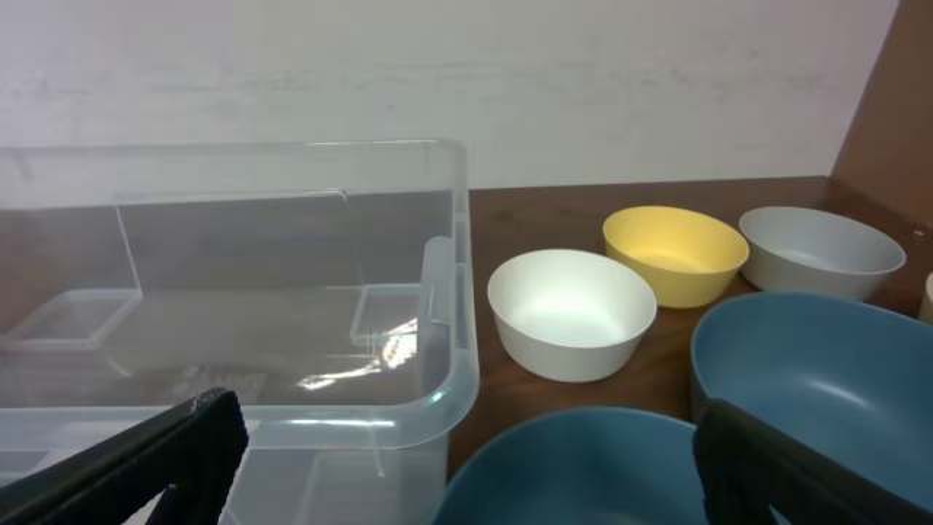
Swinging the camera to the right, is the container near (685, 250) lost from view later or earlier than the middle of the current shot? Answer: later
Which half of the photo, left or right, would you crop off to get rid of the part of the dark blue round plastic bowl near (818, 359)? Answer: right
